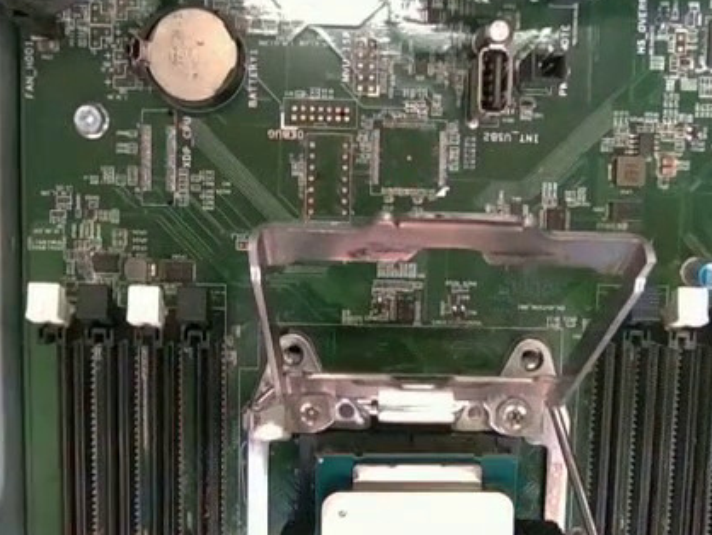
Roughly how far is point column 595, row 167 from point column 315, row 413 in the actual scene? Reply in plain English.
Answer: Somewhere around 8.7 centimeters.
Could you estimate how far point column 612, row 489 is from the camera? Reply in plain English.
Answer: The camera is 16.0 centimeters from point column 612, row 489.
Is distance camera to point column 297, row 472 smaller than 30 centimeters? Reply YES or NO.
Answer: YES
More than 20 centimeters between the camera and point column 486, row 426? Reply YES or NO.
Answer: NO
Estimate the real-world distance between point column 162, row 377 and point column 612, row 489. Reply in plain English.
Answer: 11.1 centimeters
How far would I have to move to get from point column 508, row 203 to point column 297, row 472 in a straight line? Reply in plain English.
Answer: The distance is about 8.1 centimeters.
